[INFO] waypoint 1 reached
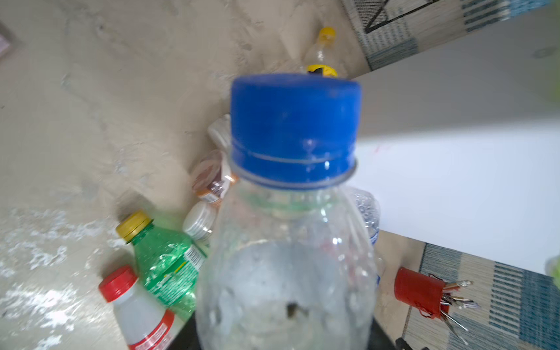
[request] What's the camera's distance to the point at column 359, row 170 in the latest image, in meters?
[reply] Approximately 0.376 m.
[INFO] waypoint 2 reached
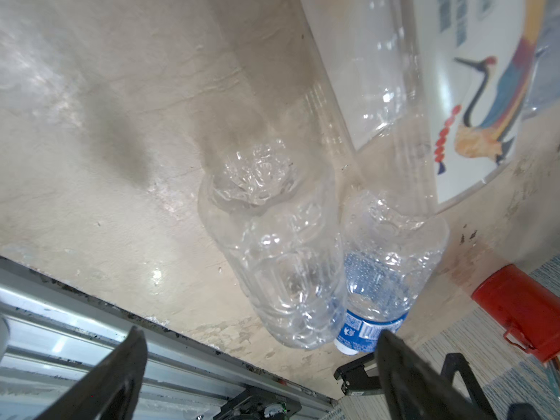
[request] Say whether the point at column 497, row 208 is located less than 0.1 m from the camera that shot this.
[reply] no
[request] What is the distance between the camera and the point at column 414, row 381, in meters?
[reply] I'd say 0.078 m.
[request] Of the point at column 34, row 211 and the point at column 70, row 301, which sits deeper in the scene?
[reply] The point at column 70, row 301 is farther.
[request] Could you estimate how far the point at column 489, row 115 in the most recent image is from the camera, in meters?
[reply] Its depth is about 0.089 m.
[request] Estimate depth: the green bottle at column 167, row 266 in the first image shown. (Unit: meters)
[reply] It's roughly 0.230 m from the lens.
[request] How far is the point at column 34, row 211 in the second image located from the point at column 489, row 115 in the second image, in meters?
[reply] Around 0.189 m.
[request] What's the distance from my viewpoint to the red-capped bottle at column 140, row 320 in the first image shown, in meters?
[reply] 0.227 m, roughly.
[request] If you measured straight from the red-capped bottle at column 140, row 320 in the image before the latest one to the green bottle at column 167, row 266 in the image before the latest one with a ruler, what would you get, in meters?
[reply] approx 0.055 m
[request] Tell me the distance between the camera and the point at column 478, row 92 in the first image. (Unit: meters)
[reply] About 0.246 m.
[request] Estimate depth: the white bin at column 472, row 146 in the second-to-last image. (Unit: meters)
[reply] It's 0.231 m away.
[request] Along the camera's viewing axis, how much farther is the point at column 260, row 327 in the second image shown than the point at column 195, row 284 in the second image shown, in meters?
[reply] My estimate is 0.073 m.
